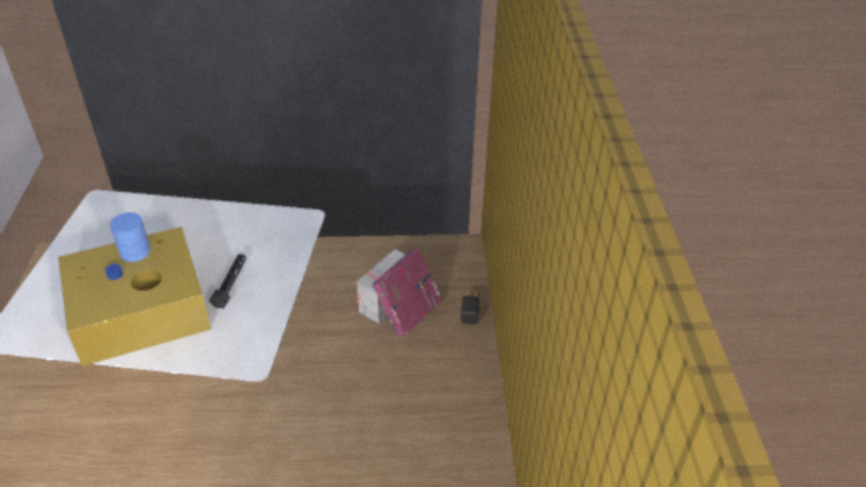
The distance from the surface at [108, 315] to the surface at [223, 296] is 163 mm.
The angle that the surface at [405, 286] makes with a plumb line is 29°.
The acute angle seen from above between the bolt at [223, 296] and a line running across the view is 80°.
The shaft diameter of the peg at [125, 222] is 43 mm.
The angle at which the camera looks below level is 42°.
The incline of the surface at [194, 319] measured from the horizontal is 90°.
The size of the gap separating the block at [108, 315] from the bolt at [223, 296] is 7 mm.
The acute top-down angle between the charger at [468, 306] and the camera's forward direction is 5°.
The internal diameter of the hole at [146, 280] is 42 mm.
